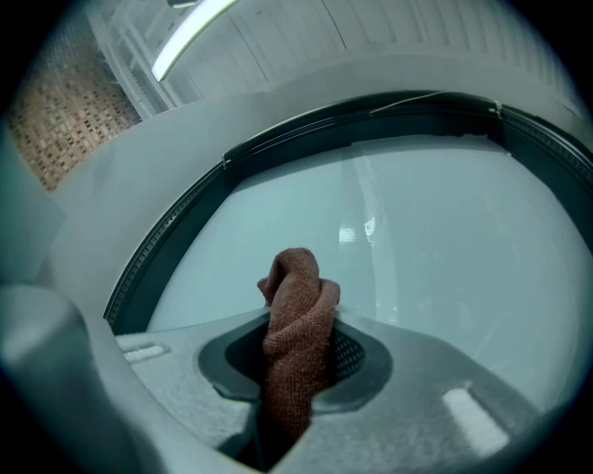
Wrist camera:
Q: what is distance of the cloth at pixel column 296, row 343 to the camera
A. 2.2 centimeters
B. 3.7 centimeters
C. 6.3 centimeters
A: C.
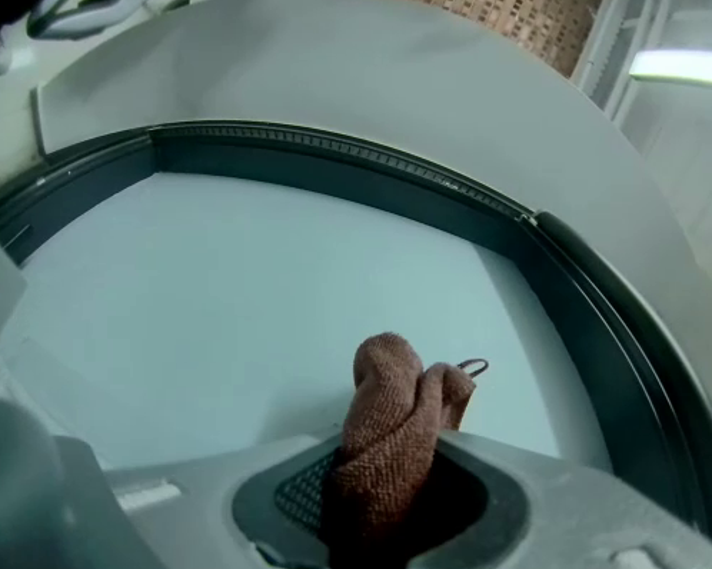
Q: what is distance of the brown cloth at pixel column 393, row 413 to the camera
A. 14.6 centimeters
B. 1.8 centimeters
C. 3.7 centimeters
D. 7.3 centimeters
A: D.
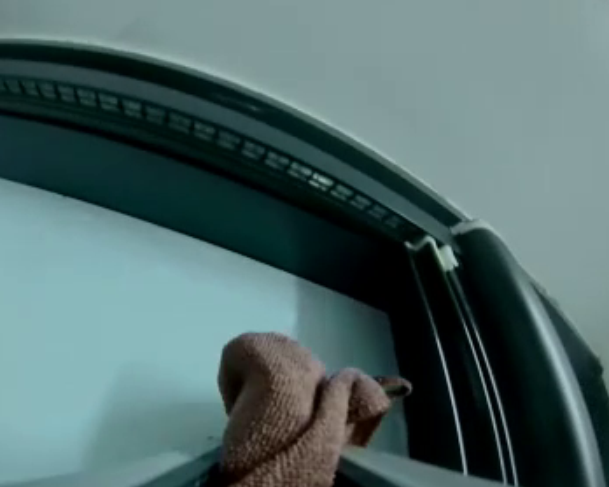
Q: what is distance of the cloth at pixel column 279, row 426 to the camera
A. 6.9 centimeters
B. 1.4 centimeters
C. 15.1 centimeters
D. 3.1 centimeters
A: A.
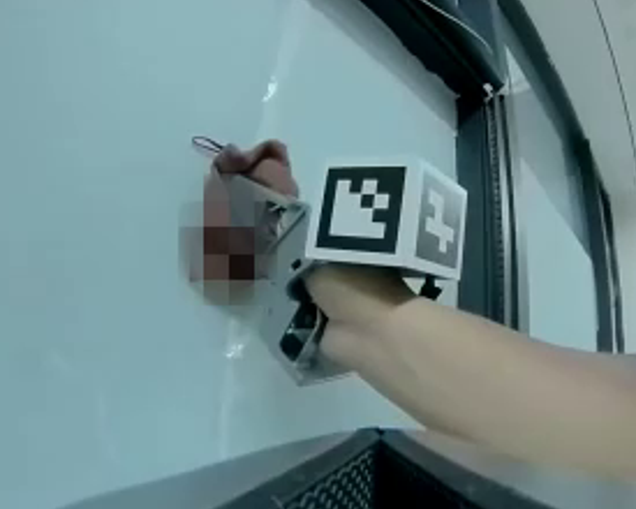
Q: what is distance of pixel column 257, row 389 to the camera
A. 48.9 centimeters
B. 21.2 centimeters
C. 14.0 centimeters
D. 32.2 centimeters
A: D.
